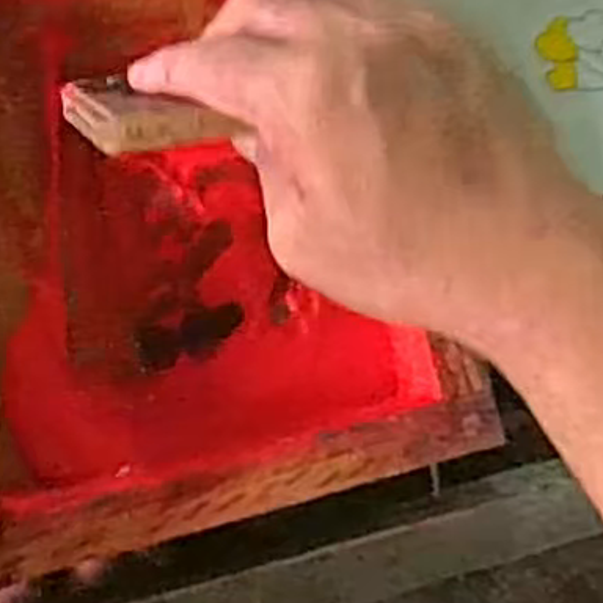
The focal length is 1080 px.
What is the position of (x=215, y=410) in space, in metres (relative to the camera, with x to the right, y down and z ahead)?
(-0.036, 0.045, 0.456)

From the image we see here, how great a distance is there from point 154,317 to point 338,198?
6.16 inches

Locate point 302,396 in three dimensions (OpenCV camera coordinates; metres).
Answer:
(-0.001, 0.039, 0.460)

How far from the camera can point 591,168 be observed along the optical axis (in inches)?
20.08

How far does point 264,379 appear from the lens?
46.0 centimetres

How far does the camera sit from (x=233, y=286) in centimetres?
46.2

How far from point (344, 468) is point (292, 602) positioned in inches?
3.41

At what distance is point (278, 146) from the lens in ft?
1.076

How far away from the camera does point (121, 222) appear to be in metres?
0.451

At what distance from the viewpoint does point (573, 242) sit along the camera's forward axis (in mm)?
315

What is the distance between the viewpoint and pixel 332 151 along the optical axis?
1.044ft

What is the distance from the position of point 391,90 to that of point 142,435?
0.197 metres

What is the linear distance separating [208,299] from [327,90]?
16.3 centimetres

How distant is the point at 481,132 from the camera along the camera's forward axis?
0.325 metres

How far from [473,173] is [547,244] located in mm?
29

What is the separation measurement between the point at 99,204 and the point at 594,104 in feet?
0.758

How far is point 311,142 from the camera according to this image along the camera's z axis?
320 mm

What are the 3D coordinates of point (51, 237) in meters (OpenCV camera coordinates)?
(-0.104, -0.027, 0.440)
